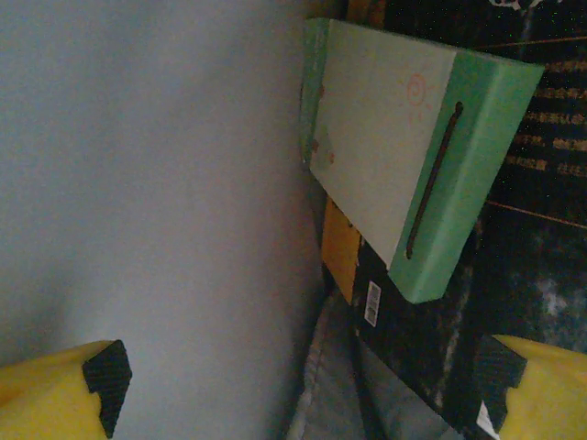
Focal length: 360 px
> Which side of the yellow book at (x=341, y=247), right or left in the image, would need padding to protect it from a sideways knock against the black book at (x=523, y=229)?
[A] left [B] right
[B] right
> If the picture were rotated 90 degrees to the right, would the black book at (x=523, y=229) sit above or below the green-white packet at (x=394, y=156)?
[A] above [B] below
[B] below
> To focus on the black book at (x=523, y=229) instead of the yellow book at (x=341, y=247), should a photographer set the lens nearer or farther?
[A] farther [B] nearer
[B] nearer
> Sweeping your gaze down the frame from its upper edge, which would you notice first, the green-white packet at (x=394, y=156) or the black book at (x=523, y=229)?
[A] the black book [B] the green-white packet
[B] the green-white packet
